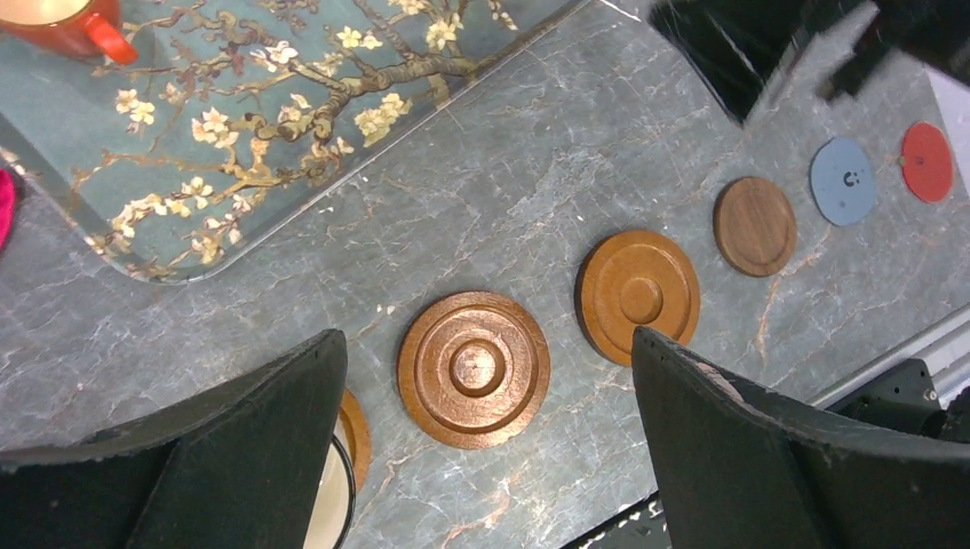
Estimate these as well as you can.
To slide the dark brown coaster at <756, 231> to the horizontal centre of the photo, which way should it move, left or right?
left
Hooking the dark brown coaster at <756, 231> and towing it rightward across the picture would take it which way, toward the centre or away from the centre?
away from the centre
